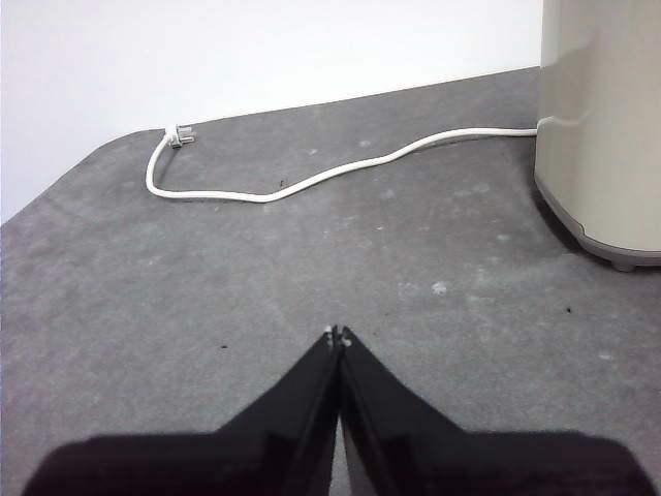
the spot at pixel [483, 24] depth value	27.4 inches
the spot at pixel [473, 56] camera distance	28.4 inches
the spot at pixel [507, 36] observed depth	27.8 inches
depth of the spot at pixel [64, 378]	12.4 inches
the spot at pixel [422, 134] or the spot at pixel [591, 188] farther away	the spot at pixel [422, 134]
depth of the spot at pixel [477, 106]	23.9 inches
